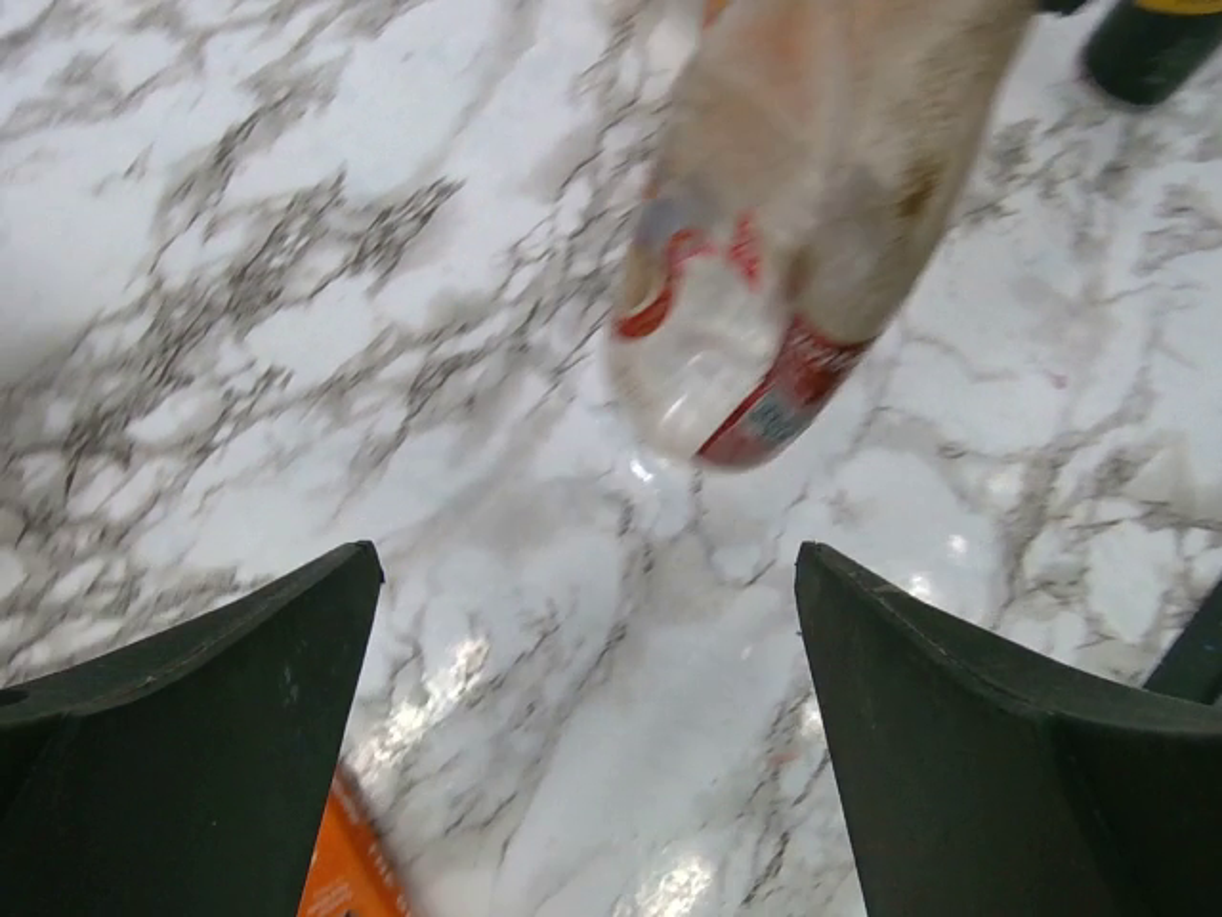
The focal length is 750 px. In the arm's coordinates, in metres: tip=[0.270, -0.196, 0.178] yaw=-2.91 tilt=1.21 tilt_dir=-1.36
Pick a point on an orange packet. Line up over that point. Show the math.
Orange packet: at (350, 883)
Where the gripper would land: (574, 647)
Error right in the picture ≈ -0.075 m
Error up in the picture ≈ -0.081 m
Picture right, in the arm's axes = (cos(yaw), sin(yaw)) = (cos(-2.91), sin(-2.91)) = (-0.973, -0.230)
Picture up, in the arm's axes = (-sin(yaw), cos(yaw)) = (0.230, -0.973)
Move = error right * picture right + error up * picture up = -0.075 * (-0.973, -0.230) + (-0.081) * (0.230, -0.973) = (0.054, 0.096) m
Target = tip + move = (0.270, -0.196) + (0.054, 0.096) = (0.324, -0.100) m
Distance to move = sqrt(0.054^2 + 0.096^2) = 0.110 m
Lined up to begin with (within 0.02 m)? 0.110 >= 0.02, so no
